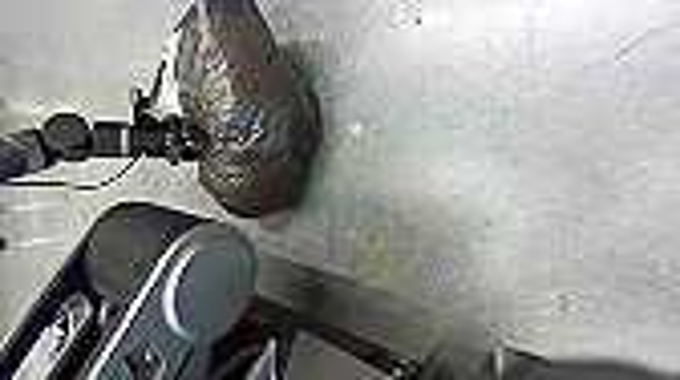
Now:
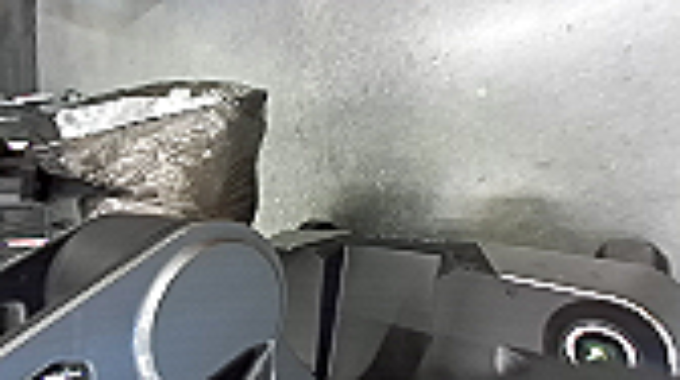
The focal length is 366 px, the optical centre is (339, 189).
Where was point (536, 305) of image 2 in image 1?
out of view
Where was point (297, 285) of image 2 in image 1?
hidden
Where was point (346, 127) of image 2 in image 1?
hidden
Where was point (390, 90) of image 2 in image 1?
hidden
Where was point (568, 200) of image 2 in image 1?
[427, 274]
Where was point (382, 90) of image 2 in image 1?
hidden
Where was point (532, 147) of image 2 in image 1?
[398, 205]
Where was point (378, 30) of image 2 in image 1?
hidden
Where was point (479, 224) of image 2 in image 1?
[341, 280]
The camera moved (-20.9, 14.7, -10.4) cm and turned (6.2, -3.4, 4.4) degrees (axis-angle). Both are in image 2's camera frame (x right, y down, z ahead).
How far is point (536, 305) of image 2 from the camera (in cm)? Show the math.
In image 1: out of view, so can't triangulate
Depth by eye ≈ 38.9 cm
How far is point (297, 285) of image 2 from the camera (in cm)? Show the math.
In image 1: hidden, so can't triangulate
Depth by eye ≈ 62.2 cm
